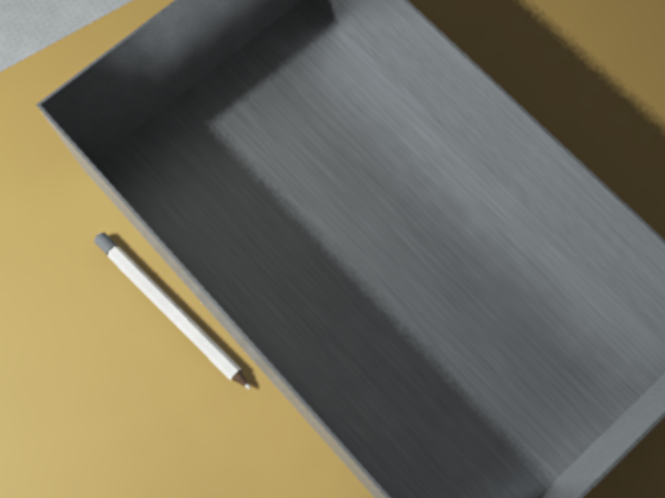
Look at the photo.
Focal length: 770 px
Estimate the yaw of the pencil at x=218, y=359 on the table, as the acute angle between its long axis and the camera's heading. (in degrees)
45
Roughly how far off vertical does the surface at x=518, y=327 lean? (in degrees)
90
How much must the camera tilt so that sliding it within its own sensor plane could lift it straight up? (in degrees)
71
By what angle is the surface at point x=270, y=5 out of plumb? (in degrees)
0
